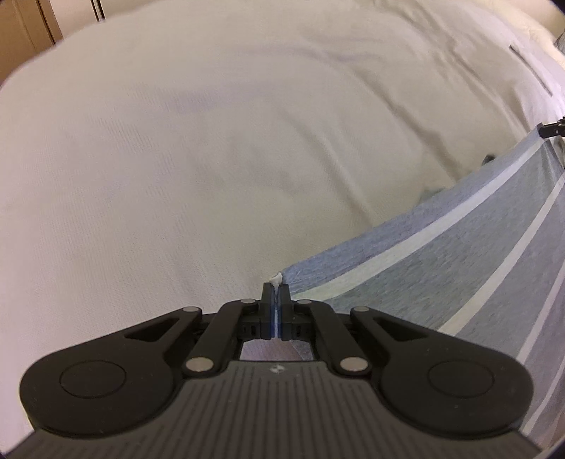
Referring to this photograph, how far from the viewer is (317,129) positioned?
0.824 ft

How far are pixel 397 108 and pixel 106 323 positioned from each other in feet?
1.212

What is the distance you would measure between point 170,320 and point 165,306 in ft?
0.357

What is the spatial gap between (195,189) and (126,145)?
10.3 centimetres

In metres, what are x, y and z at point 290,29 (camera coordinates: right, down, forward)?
(0.018, -0.315, 0.339)

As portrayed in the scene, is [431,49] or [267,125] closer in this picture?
[267,125]

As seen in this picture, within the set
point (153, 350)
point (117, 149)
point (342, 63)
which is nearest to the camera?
point (153, 350)

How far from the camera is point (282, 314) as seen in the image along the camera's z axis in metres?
0.107

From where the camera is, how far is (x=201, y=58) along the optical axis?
29.5 centimetres

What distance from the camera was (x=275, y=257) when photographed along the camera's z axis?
0.200 metres

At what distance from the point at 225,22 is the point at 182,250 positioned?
0.398 m

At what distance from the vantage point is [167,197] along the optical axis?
0.703 ft

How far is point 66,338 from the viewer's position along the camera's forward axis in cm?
15.9

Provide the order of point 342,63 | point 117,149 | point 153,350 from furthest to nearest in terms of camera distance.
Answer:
1. point 342,63
2. point 117,149
3. point 153,350

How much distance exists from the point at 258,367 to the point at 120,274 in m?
0.176

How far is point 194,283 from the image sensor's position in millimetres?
188

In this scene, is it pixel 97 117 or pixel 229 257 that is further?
pixel 97 117

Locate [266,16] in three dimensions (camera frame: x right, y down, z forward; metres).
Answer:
(-0.022, -0.375, 0.362)

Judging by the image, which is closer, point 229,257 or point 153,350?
point 153,350

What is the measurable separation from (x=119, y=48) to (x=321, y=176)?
0.428 m

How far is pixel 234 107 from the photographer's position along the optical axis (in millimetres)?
257

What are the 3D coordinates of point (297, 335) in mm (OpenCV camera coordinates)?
(7, 45, 103)

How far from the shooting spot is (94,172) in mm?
220
